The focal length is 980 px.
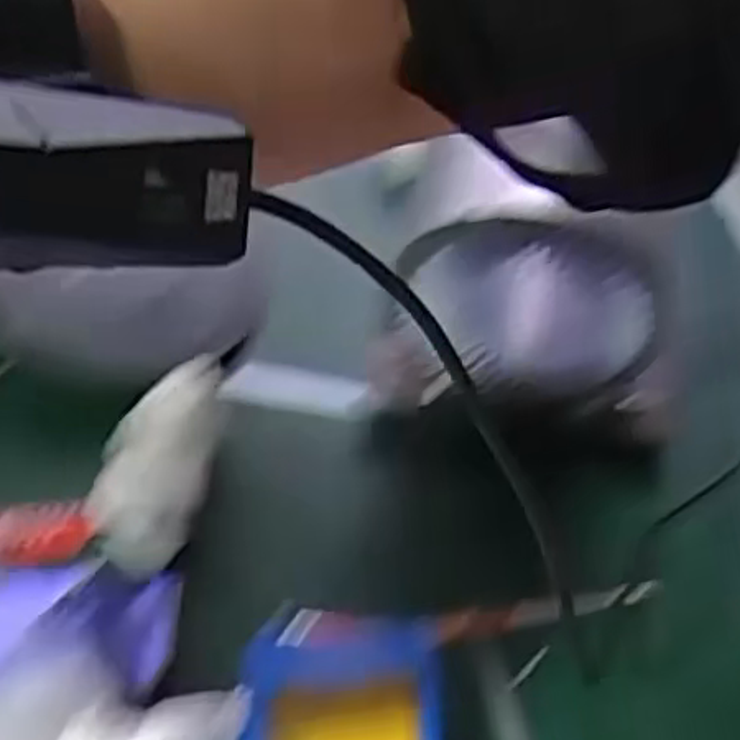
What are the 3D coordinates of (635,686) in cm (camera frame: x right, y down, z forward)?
(15.6, 18.6, 55.4)

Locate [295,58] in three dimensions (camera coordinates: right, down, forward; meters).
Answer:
(-0.020, -0.085, 0.281)

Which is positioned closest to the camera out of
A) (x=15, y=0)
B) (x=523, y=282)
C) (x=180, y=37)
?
(x=15, y=0)

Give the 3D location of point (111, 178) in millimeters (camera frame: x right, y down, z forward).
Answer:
(-49, -36, 194)

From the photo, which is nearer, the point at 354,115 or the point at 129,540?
the point at 354,115

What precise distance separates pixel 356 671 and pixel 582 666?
5.27 inches

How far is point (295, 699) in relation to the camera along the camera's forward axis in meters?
0.513

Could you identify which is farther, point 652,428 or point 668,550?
point 652,428

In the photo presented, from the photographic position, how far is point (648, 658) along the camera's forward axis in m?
0.561

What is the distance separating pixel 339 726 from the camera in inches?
19.89

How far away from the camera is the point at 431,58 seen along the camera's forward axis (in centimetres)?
29.4

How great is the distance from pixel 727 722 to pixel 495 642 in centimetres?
14.9

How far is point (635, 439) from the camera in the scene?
63.8 centimetres

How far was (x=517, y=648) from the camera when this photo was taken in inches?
21.67

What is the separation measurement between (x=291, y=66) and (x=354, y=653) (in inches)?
13.67

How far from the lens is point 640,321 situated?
0.534 m

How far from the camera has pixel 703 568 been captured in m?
0.579

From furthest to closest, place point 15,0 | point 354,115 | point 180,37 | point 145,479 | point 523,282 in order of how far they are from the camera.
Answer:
point 145,479, point 523,282, point 354,115, point 180,37, point 15,0

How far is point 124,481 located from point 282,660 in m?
0.154

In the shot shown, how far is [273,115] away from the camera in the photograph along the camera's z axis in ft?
0.959

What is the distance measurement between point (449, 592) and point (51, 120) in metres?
0.446

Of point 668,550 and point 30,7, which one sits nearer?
point 30,7

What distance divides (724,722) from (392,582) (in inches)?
8.40
